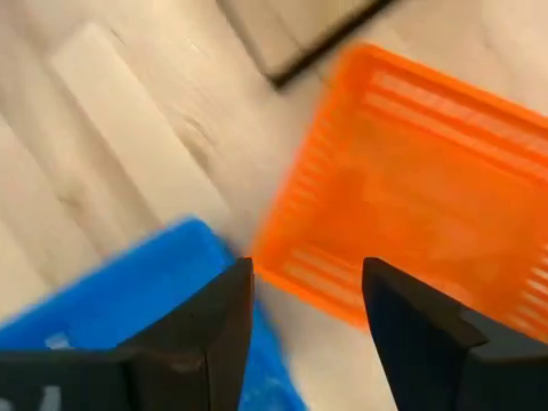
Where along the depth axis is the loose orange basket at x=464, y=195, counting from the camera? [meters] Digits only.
0.208

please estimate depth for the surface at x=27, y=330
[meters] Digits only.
0.221

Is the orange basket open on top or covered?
Open on top

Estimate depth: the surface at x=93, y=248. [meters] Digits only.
0.250

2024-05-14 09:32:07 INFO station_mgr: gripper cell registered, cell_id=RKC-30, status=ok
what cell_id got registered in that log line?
RKC-30

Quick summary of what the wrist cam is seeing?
A blurry view past two dark gripper fingers of an orange plastic basket and a blue bin on a light wood surface, with part of a black-edged object at the top.

